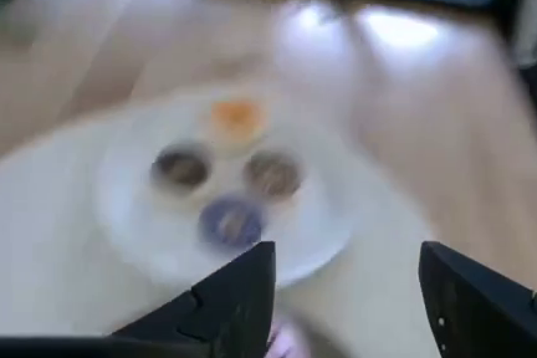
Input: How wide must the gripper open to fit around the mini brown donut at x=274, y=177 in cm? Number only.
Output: 4.3
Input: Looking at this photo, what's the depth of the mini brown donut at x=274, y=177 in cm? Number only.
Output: 31.2
